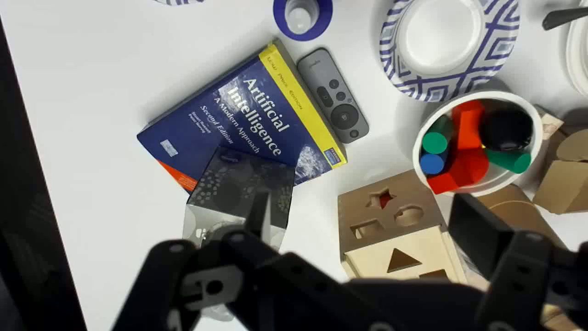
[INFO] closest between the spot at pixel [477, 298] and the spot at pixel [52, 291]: the spot at pixel [477, 298]
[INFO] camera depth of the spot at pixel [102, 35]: 452 mm
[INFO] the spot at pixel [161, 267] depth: 98 mm
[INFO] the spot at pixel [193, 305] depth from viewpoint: 111 mm
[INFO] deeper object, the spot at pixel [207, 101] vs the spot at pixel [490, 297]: the spot at pixel [207, 101]
